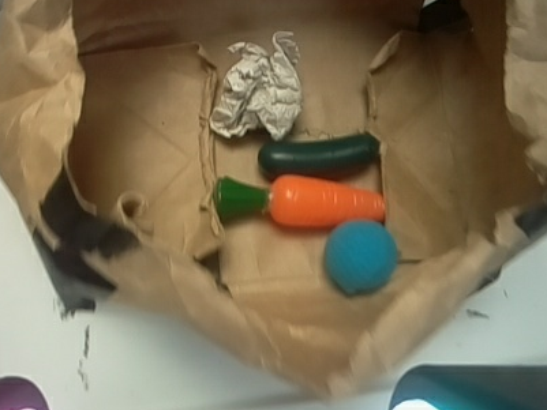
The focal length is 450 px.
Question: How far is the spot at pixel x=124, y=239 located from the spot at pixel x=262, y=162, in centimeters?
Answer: Roughly 13.5 centimeters.

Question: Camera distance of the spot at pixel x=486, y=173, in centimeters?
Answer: It's roughly 26.9 centimeters from the lens.

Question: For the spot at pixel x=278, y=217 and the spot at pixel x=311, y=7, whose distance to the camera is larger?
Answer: It's the spot at pixel x=311, y=7.

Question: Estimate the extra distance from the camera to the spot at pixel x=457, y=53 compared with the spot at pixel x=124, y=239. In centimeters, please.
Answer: It's 15.3 centimeters deeper.

